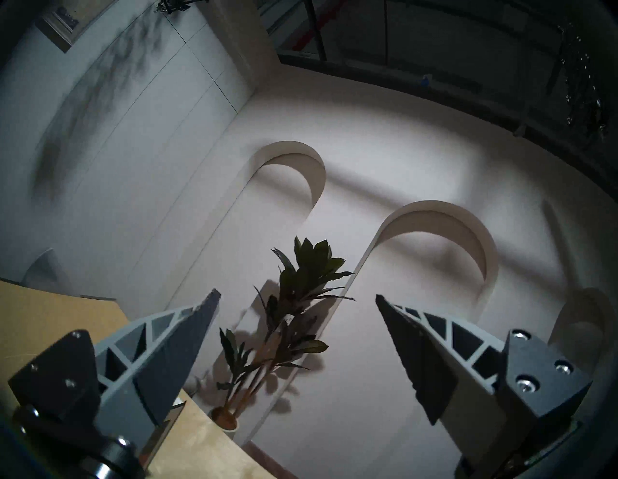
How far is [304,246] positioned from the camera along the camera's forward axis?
130.5 cm

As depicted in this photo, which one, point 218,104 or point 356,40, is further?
point 356,40

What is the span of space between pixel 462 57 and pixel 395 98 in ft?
6.548

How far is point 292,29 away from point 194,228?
10.188ft

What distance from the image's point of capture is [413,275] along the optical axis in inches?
62.74

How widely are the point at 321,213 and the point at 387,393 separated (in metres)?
1.302

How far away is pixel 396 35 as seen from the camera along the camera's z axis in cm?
286.8

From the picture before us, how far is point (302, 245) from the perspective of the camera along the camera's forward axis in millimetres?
1320

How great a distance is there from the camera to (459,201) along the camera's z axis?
146.7 centimetres

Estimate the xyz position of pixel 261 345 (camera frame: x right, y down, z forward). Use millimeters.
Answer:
(-260, 680, 1446)

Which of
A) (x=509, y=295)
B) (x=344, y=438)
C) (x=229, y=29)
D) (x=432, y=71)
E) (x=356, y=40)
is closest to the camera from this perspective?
(x=509, y=295)

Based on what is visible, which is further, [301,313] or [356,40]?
[356,40]

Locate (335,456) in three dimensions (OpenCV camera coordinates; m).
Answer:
(0.221, 1.487, 1.362)

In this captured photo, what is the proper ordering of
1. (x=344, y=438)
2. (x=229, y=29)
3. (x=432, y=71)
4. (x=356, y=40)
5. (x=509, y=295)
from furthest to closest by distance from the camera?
1. (x=356, y=40)
2. (x=432, y=71)
3. (x=229, y=29)
4. (x=344, y=438)
5. (x=509, y=295)

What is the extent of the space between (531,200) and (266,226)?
1.986m

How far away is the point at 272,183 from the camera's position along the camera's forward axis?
2.130 meters

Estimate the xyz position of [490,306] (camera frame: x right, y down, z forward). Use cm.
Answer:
(111.8, 40.6, 124.4)

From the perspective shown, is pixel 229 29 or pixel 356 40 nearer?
pixel 229 29

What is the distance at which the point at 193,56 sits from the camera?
156.3 cm

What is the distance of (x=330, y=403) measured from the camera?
4.911 feet

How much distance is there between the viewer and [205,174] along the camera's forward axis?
2.113m

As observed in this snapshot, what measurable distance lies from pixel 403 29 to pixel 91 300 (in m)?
4.320

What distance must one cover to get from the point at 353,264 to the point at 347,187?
0.565 metres
